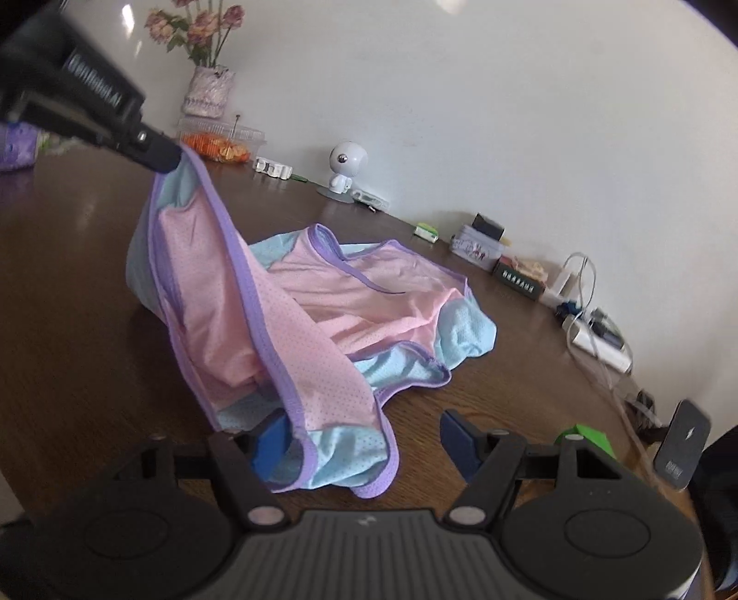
**Find the distance between the spot at pixel (x=640, y=260) and the camera. (Unit: millimeters)**
577 mm

**How far away from the viewer does the spot at pixel (x=386, y=47) sit in millimeters?**
588 mm

**How far from the camera would you say the spot at pixel (x=637, y=382) is in millimeters?**
670 mm

